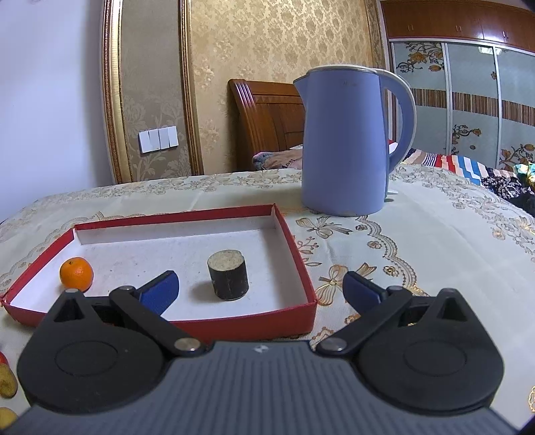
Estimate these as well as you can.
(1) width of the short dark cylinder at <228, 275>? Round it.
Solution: 3 centimetres.
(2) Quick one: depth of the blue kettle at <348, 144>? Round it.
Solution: 34 centimetres.
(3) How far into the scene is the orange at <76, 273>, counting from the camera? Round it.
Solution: 21 centimetres.
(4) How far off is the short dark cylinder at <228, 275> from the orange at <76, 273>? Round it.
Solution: 17 centimetres.
